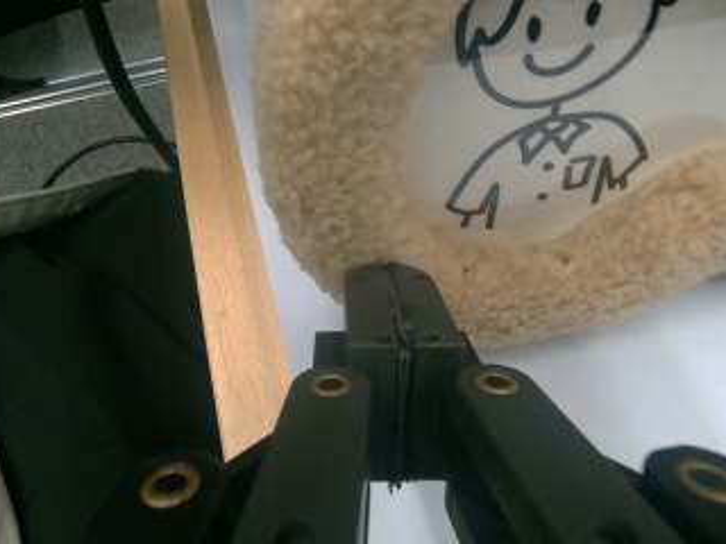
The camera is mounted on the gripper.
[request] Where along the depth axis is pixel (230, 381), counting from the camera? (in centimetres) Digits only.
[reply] 16
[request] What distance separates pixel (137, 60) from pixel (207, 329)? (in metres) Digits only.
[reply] 1.10
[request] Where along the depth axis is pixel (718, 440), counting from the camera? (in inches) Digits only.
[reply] 5
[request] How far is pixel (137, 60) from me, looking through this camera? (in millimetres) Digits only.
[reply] 1051
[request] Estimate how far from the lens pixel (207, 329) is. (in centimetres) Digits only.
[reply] 17
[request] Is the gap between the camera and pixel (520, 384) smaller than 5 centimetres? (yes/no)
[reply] no
